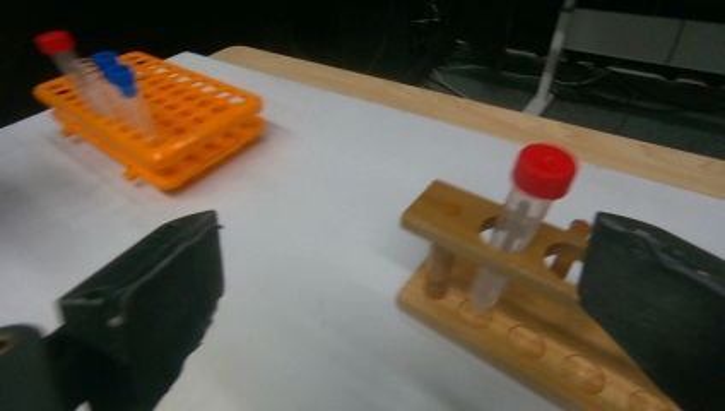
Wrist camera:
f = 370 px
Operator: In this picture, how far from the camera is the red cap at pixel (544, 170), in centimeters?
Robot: 12.9 centimeters
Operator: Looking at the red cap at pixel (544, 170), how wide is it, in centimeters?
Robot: 1.9 centimeters
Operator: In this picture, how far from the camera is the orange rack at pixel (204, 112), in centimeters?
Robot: 34.6 centimeters
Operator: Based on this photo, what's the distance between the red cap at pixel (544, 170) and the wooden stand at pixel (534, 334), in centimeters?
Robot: 11.7 centimeters
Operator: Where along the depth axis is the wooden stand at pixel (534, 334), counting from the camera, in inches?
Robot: 8.1 inches
